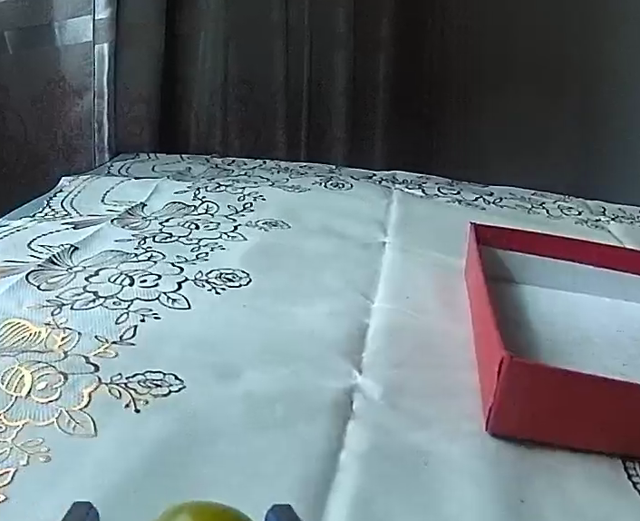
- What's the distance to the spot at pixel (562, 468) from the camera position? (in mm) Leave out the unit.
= 242
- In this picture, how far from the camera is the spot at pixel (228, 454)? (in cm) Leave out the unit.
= 23.2
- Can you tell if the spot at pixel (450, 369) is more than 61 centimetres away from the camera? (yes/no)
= No.
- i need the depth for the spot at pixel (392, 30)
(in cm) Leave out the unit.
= 123.9
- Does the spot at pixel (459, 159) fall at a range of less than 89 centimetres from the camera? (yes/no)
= No.
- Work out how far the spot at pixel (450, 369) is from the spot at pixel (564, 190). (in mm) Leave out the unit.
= 1065
